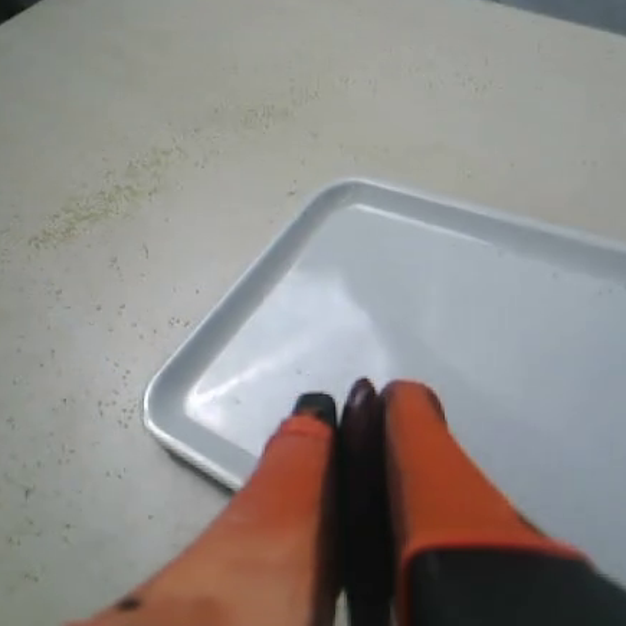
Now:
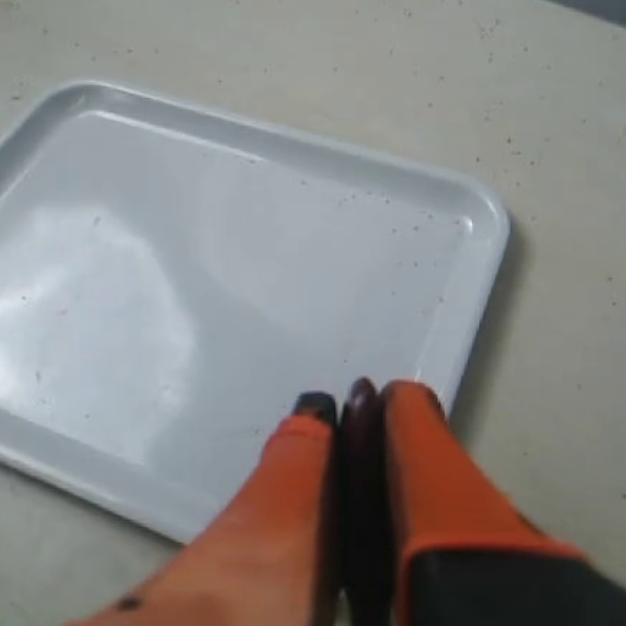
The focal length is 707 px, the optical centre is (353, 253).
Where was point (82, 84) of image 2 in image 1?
[348, 181]
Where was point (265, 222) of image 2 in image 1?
[517, 312]
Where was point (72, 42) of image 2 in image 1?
[337, 143]
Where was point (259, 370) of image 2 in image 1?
[516, 462]
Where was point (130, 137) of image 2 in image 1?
[387, 228]
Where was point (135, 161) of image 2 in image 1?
[393, 251]
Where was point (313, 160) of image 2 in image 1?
[564, 252]
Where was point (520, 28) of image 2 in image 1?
out of view
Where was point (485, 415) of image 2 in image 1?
out of view
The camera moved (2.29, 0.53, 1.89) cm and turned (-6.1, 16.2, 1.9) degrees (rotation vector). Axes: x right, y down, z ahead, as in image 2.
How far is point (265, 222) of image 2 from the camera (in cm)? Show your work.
Same point in image 1: (517, 312)
Lens distortion: small
Without the rotation = (517, 312) rotated by (6.1, -16.2, -1.9) degrees = (314, 234)
Shift in x = 314 - 265 = 49 px
Pixels from centre = 314 - 353 = -39 px
Depth = (focal length * move right - pixels from centre * move ahead) / shift = (707 * 2.29 - (-39) * 1.89) / 49 = (1619.03 - (-73.71)) / 49 = 1692.74 / 49 = 34.5 cm
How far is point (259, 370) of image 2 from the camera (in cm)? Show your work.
Same point in image 1: (516, 462)
Lens distortion: small
Without the rotation = (516, 462) rotated by (6.1, -16.2, -1.9) degrees = (317, 376)
Shift in x = 317 - 259 = 58 px
Pixels from centre = 317 - 353 = -36 px
Depth = (focal length * move right - pixels from centre * move ahead) / shift = (707 * 2.29 - (-36) * 1.89) / 58 = (1619.03 - (-68.04)) / 58 = 1687.07 / 58 = 29.1 cm
